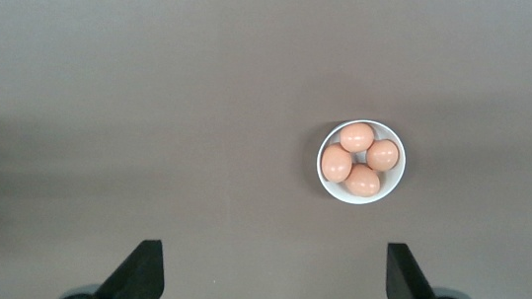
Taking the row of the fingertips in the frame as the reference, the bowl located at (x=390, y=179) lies above it.
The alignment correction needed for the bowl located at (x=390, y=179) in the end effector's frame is 13 cm to the right and 7 cm down.
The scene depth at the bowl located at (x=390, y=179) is 52 cm.
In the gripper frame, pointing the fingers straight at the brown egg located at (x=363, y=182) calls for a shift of 9 cm to the right and 7 cm down.
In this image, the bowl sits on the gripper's right.
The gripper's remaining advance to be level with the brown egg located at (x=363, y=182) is 33 cm.
